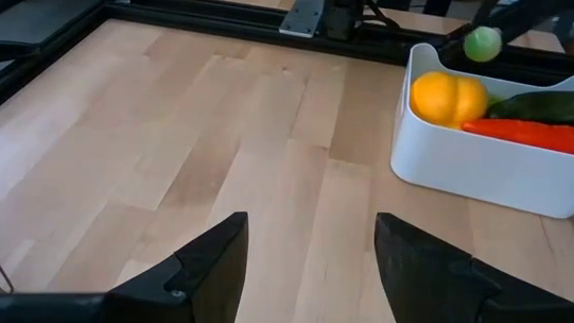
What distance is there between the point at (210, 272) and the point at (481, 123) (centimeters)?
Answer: ~29cm
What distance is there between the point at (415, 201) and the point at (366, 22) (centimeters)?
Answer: ~31cm
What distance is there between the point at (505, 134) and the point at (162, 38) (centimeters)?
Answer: ~45cm
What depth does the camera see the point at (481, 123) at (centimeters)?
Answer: ~29cm
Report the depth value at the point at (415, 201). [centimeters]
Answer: ~33cm
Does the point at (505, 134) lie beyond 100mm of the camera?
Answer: yes
